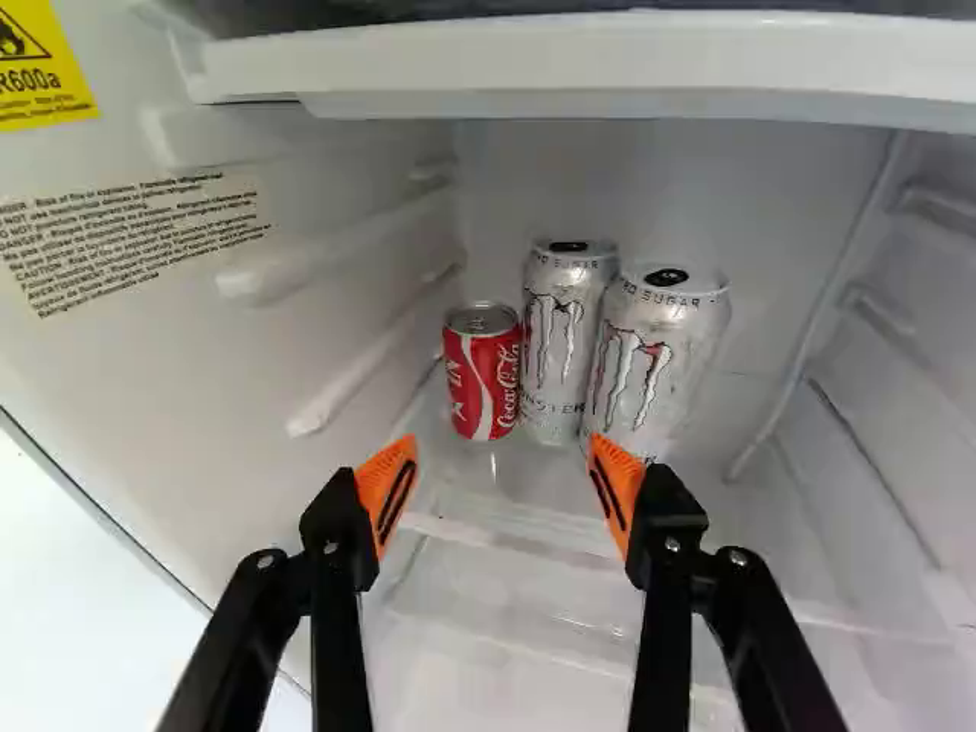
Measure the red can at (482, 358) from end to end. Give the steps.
True size ≈ 10.7 cm
Endpoints: (482, 302), (482, 439)
Apparent size = 439 - 302 = 137 px
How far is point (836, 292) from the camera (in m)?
0.333
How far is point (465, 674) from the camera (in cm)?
47.7
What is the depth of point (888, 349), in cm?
28.0
